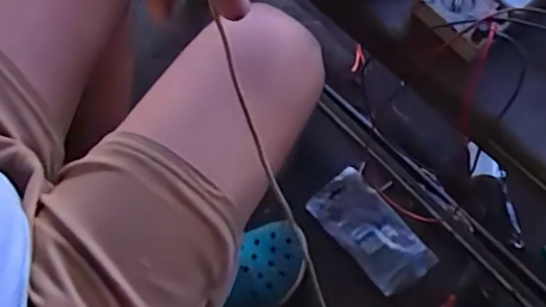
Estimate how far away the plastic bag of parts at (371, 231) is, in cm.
90.2
